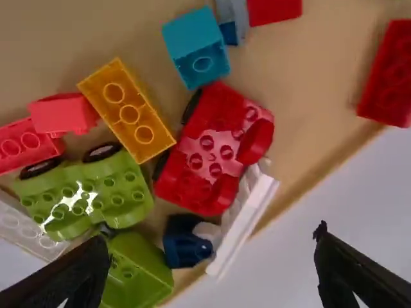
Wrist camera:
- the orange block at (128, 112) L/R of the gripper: Left
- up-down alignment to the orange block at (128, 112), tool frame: 2.6cm up
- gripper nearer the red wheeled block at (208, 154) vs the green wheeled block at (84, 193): The red wheeled block
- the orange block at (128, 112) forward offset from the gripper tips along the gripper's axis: 9.2cm
